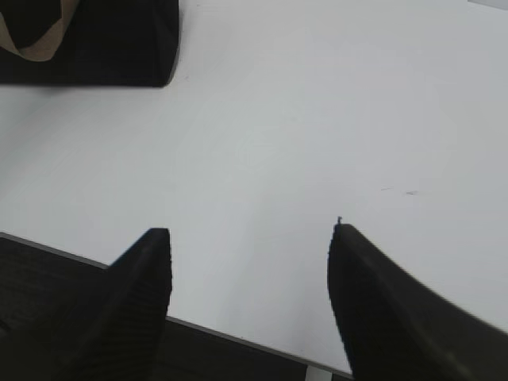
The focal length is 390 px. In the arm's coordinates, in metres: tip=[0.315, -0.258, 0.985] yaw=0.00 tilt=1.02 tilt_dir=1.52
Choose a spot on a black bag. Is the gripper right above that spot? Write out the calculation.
Black bag: at (108, 41)
Spot straight below the gripper: (228, 369)
Gap right in the image ≈ -0.129 m
Gap up in the image ≈ 0.296 m
Image right, in the arm's axes = (cos(yaw), sin(yaw)) = (cos(0.00), sin(0.00)) = (1.000, 0.000)
Image up, in the arm's axes = (-sin(yaw), cos(yaw)) = (0.000, 1.000)
Move = gap right * image right + gap up * image up = -0.129 * (1.000, 0.000) + 0.296 * (0.000, 1.000) = (-0.129, 0.296) m
Goal = tip + move = (0.315, -0.258) + (-0.129, 0.296) = (0.186, 0.038) m
Length of the move = sqrt((-0.129)^2 + 0.296^2) = 0.323 m
Lined up (within 0.02 m)? 0.323 >= 0.02, so no
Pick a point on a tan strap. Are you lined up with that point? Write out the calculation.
Tan strap: at (43, 51)
Spot straight below the gripper: (228, 369)
Gap right in the image ≈ -0.187 m
Gap up in the image ≈ 0.276 m
Image right, in the arm's axes = (cos(yaw), sin(yaw)) = (cos(0.00), sin(0.00)) = (1.000, 0.000)
Image up, in the arm's axes = (-sin(yaw), cos(yaw)) = (0.000, 1.000)
Move = gap right * image right + gap up * image up = -0.187 * (1.000, 0.000) + 0.276 * (0.000, 1.000) = (-0.187, 0.276) m
Goal = tip + move = (0.315, -0.258) + (-0.187, 0.276) = (0.128, 0.018) m
Length of the move = sqrt((-0.187)^2 + 0.276^2) = 0.333 m
Lined up (within 0.02 m)? 0.333 >= 0.02, so no
